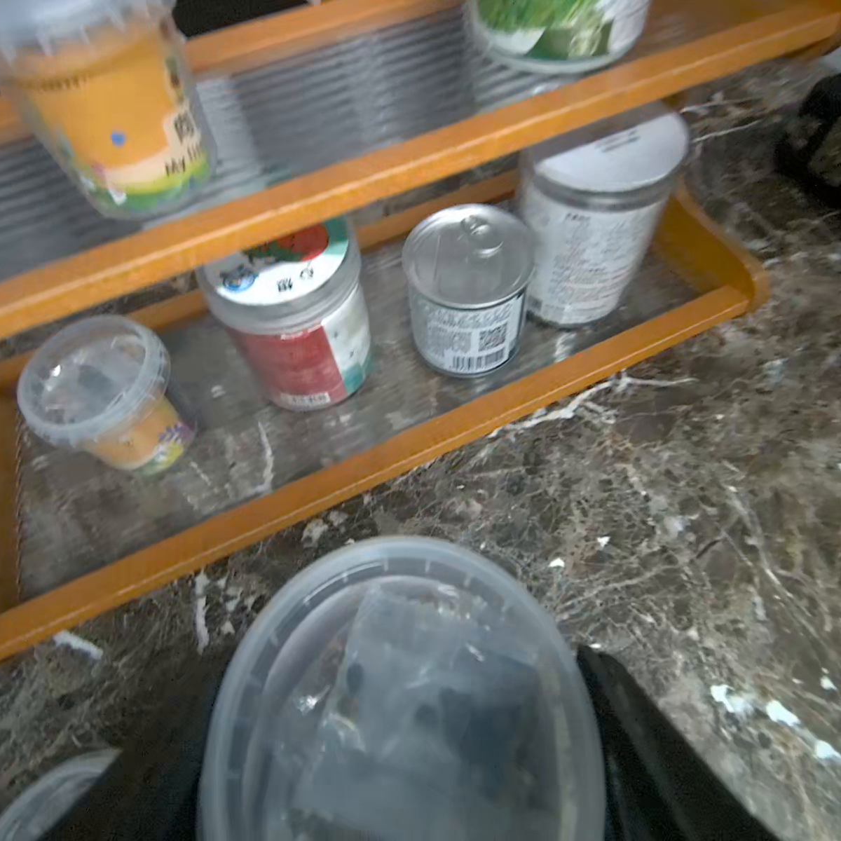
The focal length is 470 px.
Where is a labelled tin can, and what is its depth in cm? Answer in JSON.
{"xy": [596, 176], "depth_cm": 22.8}
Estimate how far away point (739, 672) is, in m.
0.23
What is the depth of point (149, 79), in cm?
14.9
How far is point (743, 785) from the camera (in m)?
0.21
